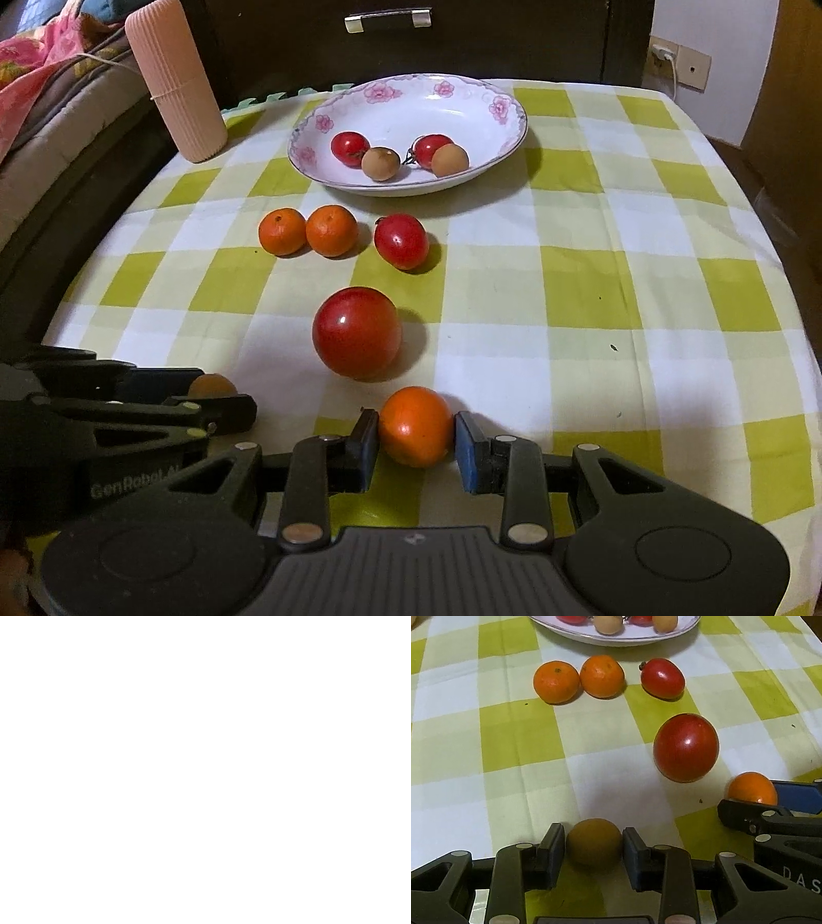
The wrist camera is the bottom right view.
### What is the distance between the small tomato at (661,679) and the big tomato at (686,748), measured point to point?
69 millimetres.

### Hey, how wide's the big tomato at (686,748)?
44 millimetres.

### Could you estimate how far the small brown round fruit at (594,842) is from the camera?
140 millimetres.

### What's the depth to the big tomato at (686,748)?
165 millimetres.

